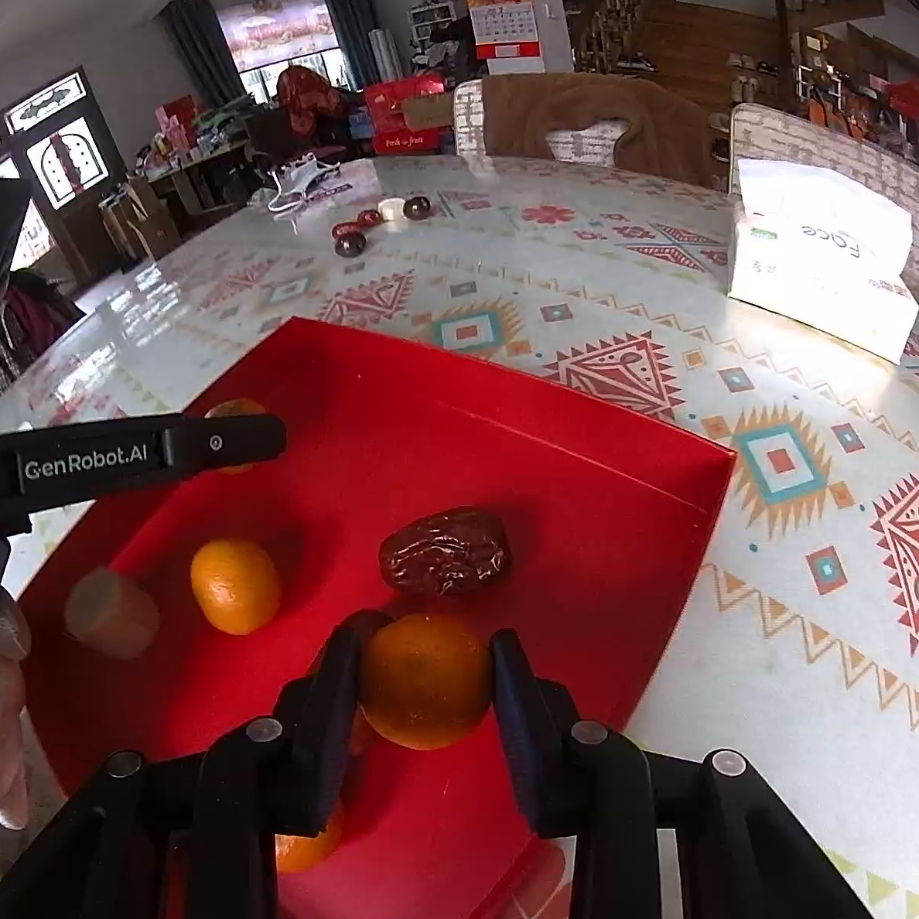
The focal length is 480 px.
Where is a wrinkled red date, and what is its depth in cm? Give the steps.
Location: (445, 552)
Edge pixels: (381, 573), (506, 538)
Size in the image = sqrt((506 - 381)^2 + (573 - 538)^2) = 130 px
Physical size: about 4.3 cm
Distance = focal length * physical size / size in the image = 480 * 4.3 / 130 = 15.9 cm
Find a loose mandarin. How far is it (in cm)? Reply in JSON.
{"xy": [236, 585], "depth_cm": 15.2}
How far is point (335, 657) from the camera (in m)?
0.10
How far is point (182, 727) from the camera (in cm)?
15.3
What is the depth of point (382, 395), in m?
0.24
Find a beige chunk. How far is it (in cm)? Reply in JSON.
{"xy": [112, 614], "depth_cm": 15.7}
